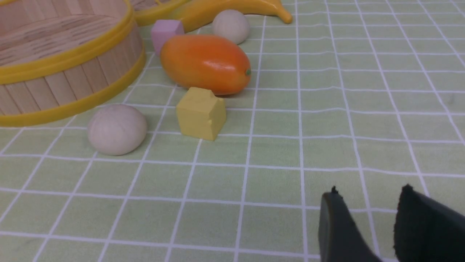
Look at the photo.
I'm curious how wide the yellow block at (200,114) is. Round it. 5 centimeters.
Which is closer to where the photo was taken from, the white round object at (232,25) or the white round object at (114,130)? The white round object at (114,130).
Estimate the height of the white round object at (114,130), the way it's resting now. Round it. 4 centimeters.
